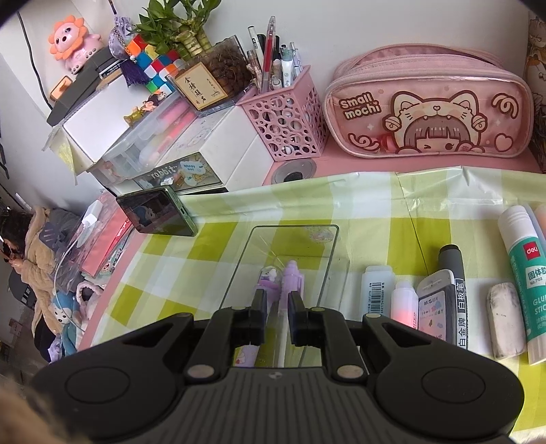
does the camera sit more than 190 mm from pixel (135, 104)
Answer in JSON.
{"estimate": true}
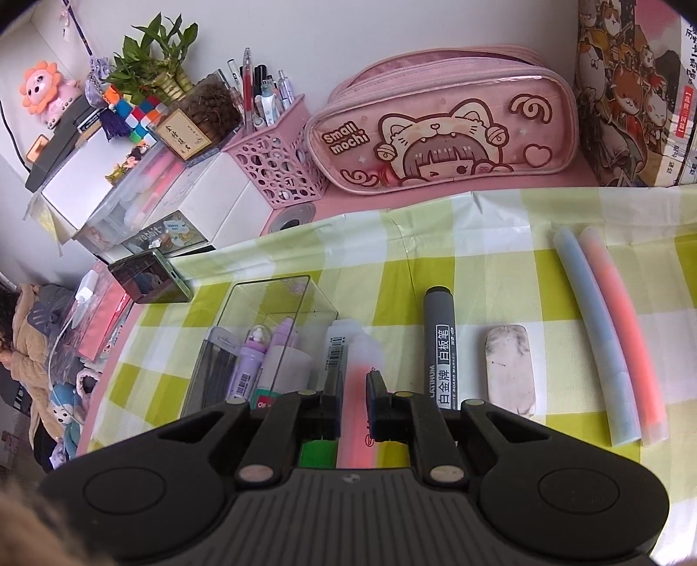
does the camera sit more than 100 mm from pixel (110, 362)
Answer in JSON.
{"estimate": true}
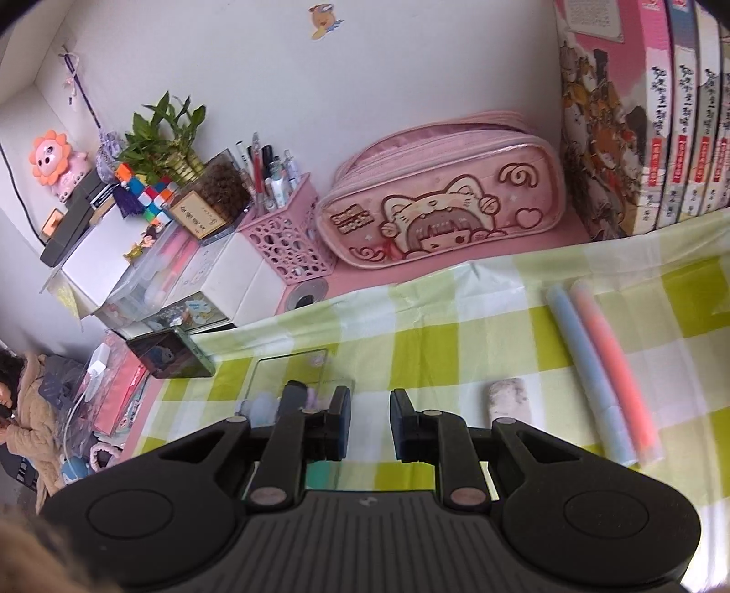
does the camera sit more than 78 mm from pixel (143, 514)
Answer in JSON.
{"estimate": false}
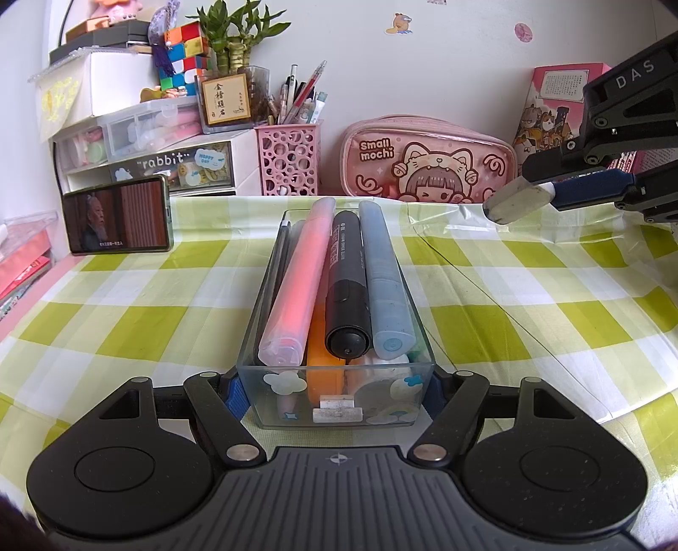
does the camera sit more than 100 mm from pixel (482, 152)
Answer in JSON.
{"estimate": true}
